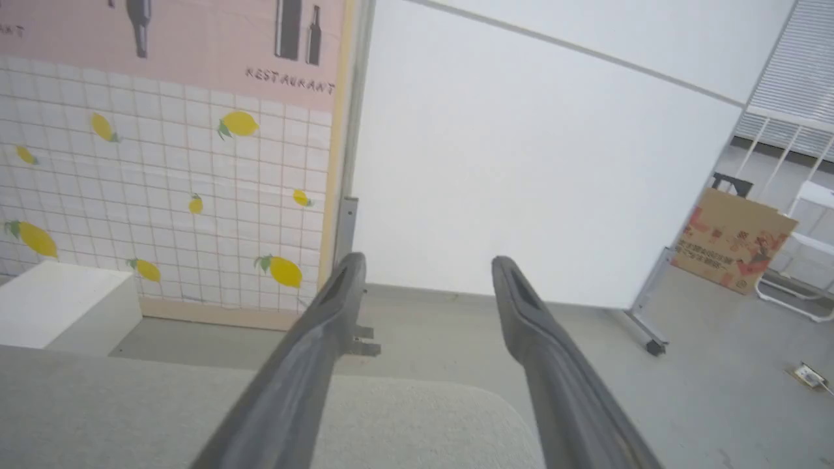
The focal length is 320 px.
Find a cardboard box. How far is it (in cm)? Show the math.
Location: (737, 232)
Endpoints: (713, 280), (753, 201)
Size in pixels = √((753 - 713)² + (280 - 201)²) = 89 px
Physical size ≈ 49.3 cm
Depth = focal length · physical size / size in pixels = 320 · 49.3 / 89 = 177.3 cm
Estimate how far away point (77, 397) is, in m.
0.31
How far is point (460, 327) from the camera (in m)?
1.10
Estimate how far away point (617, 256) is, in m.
1.16
